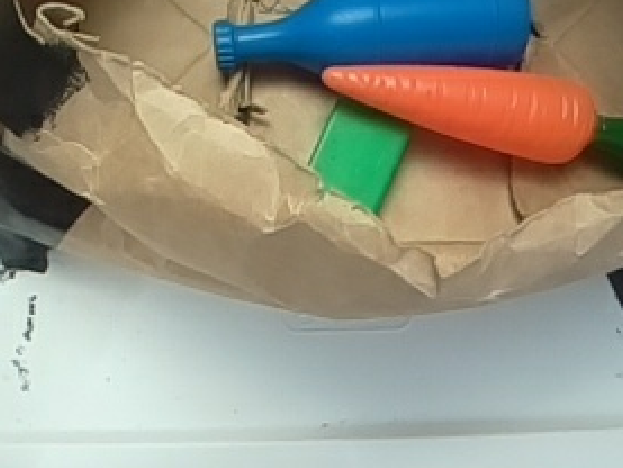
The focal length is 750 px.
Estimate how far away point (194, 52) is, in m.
0.285
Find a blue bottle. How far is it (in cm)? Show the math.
Position in the image: (457, 19)
Endpoints: (214, 29), (528, 19)
Apparent span = sqrt((528 - 214)^2 + (29 - 19)^2) = 314 px
Physical span ≈ 11.1 cm
Distance = focal length * physical span / apparent span = 750 * 11.1 / 314 = 26.5 cm
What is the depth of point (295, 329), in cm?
28.1
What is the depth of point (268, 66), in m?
0.282
